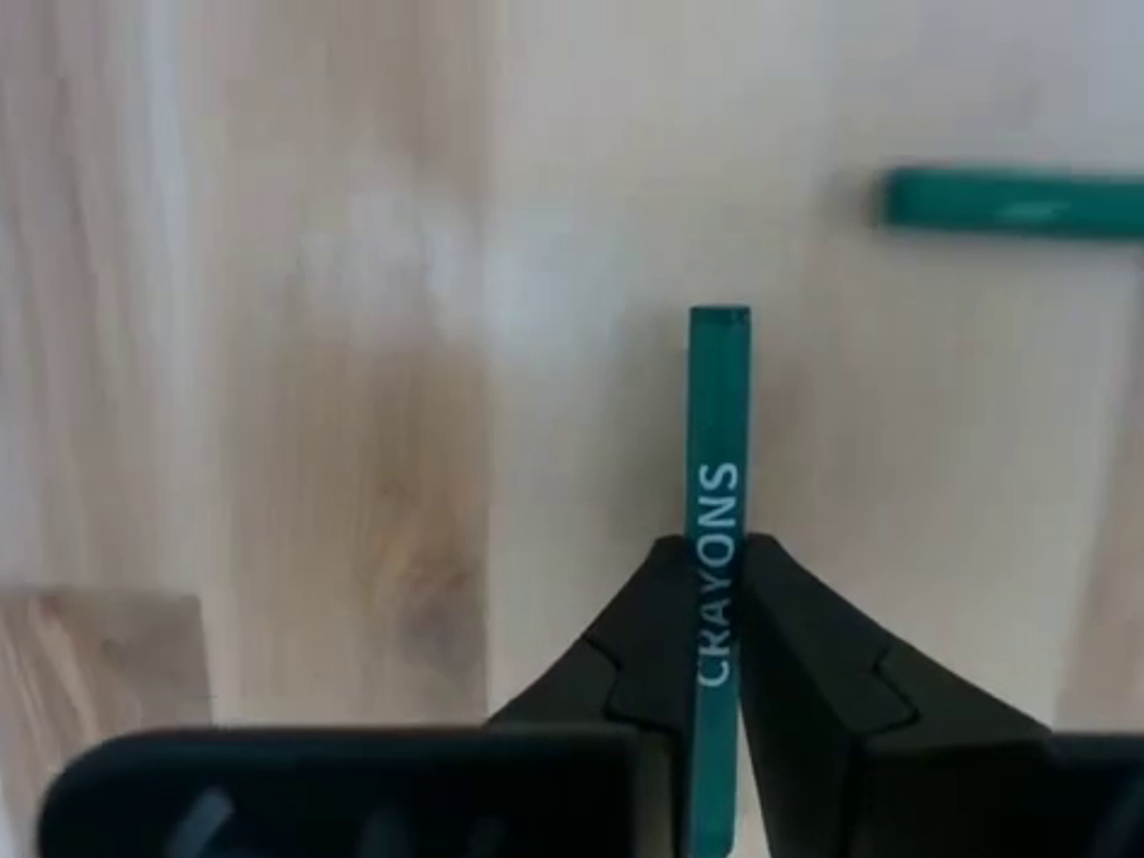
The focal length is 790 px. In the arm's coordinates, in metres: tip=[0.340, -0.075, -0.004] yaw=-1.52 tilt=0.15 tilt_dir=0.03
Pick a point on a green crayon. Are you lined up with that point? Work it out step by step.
Green crayon: at (718, 485)
Where the gripper would land: (719, 568)
Error right in the image: about -0.002 m
Error up in the image: about 0.015 m
Image right, in the arm's axes = (cos(yaw), sin(yaw)) = (cos(-1.52), sin(-1.52)) = (0.051, -0.999)
Image up, in the arm's axes = (-sin(yaw), cos(yaw)) = (0.999, 0.051)
Move = error right * image right + error up * image up = -0.002 * (0.051, -0.999) + 0.015 * (0.999, 0.051) = (0.015, 0.003) m
New position = tip + move = (0.340, -0.075) + (0.015, 0.003) = (0.355, -0.072) m
Distance to move = sqrt(0.015^2 + 0.003^2) = 0.015 m
Lined up (within 0.02 m)? 0.015 < 0.02, so yes
